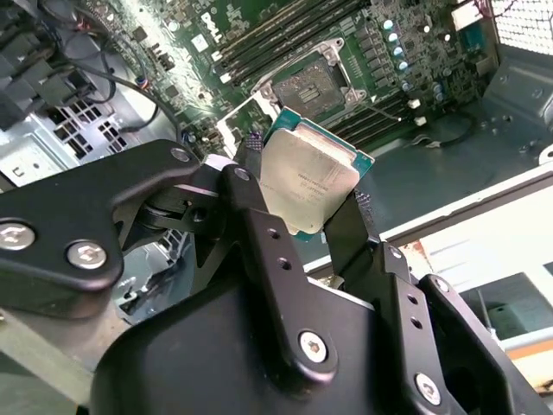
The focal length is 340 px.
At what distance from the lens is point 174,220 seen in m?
0.102

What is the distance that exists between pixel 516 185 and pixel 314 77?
20.1 cm

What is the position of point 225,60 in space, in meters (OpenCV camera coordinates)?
(-0.048, -0.140, 0.329)

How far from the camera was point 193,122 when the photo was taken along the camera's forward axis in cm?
37.0

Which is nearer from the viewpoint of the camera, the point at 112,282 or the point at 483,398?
the point at 112,282

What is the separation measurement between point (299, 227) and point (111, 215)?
96 mm

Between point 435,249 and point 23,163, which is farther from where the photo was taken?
point 435,249

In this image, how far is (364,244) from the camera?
4.99 inches

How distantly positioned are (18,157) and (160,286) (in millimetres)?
182

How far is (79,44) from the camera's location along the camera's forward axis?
1.071 ft

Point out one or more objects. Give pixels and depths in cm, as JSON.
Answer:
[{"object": "cpu", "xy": [313, 173], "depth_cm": 14.2}]

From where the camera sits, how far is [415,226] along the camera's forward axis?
255mm

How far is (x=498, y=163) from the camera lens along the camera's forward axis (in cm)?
26.0

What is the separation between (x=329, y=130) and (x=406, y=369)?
320 mm

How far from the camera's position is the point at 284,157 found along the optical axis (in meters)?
0.139

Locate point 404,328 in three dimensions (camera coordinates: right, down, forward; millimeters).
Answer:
(31, 29, 81)

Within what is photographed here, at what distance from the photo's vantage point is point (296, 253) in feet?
0.283

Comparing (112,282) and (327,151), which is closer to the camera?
(112,282)
